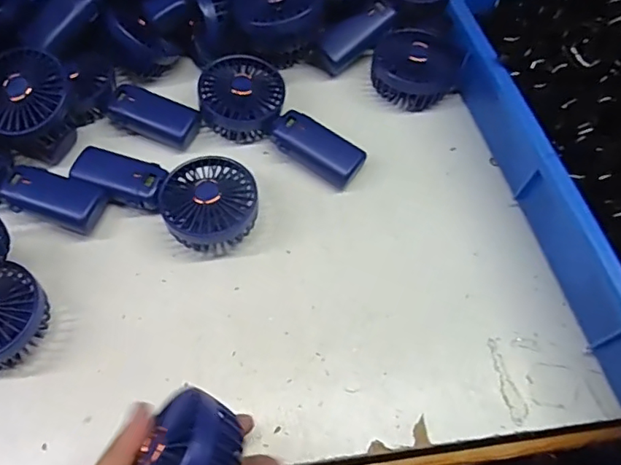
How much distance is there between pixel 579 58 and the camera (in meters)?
0.523

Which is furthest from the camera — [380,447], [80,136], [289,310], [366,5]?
[366,5]

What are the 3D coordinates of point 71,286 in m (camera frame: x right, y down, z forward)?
(-0.212, 0.048, 0.447)

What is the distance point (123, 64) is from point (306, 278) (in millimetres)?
308

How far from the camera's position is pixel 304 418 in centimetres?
41.7

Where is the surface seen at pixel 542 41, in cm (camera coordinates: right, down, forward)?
(21.2, -17.6, 52.4)

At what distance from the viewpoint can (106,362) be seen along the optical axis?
419 millimetres

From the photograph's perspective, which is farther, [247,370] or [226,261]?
[226,261]

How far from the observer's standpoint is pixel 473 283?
496 millimetres

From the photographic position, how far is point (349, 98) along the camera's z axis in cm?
59.9

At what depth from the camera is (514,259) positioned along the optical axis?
51.2cm

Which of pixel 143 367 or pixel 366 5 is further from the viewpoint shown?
pixel 366 5

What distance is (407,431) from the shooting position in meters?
0.420

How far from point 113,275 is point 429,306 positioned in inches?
11.16

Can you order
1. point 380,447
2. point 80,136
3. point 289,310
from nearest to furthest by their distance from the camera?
point 380,447 → point 289,310 → point 80,136

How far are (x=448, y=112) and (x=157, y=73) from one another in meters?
0.319

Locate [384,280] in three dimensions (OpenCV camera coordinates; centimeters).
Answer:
(6.5, 4.4, 48.6)

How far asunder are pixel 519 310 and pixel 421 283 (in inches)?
3.40

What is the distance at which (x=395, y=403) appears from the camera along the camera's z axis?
43.0 centimetres

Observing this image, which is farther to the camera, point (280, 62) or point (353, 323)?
point (280, 62)

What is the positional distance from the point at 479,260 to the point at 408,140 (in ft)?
0.485

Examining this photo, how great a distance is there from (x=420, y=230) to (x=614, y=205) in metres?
0.163

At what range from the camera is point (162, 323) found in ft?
1.454
